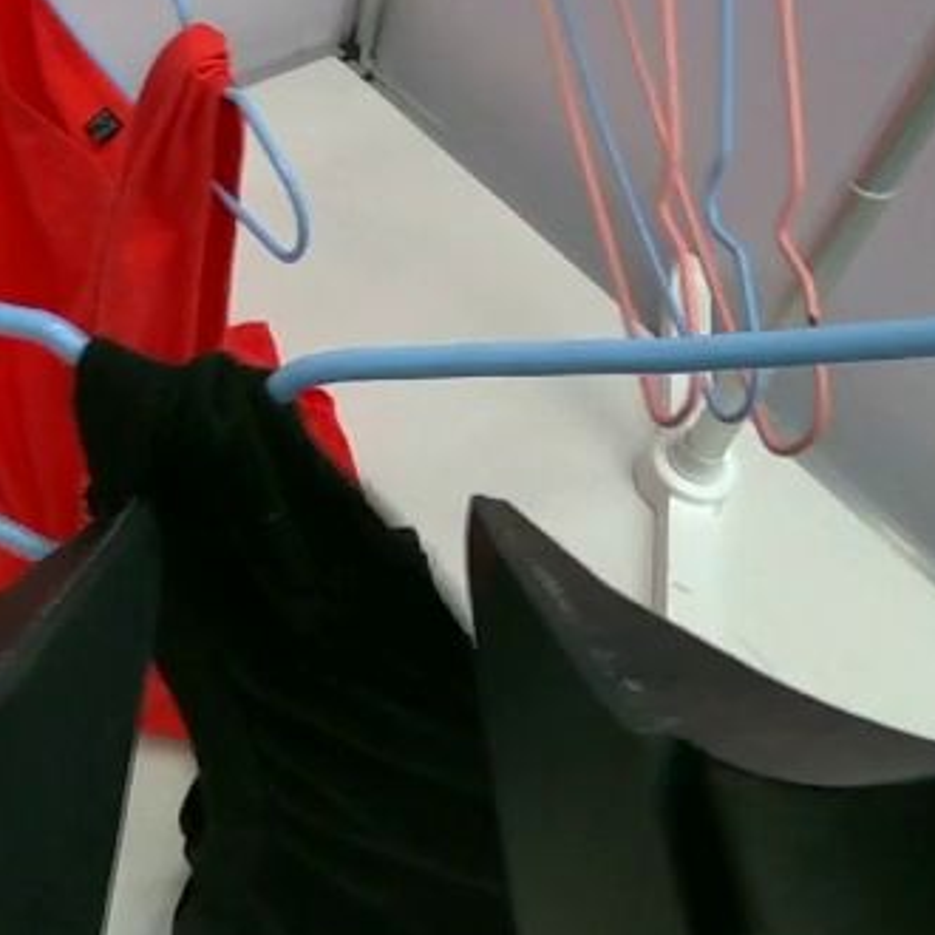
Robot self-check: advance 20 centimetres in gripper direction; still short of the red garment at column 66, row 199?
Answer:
Yes
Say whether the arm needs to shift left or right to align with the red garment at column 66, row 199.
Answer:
Left
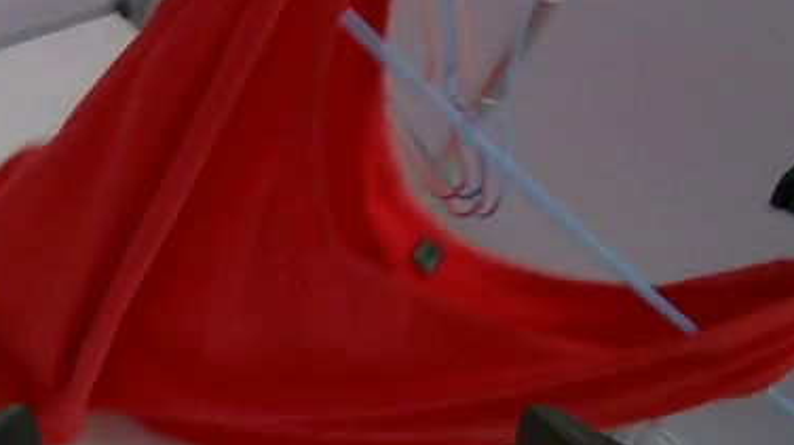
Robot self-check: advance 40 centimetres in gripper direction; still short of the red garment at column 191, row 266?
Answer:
No
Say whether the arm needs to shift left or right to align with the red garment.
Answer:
Left
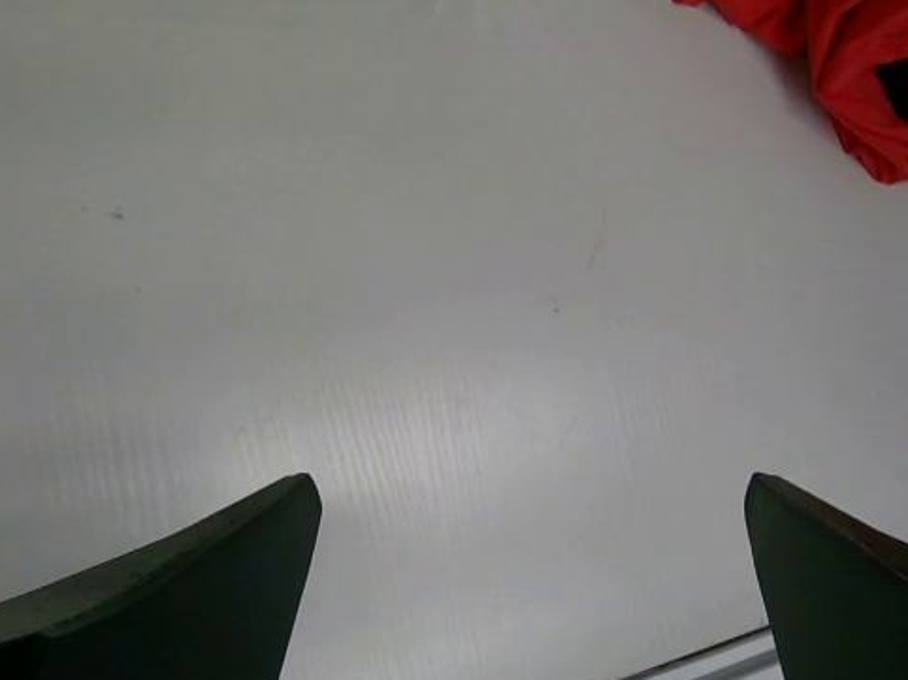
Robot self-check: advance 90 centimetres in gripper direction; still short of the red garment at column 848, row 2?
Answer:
No
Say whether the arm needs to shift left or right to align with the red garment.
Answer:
Right
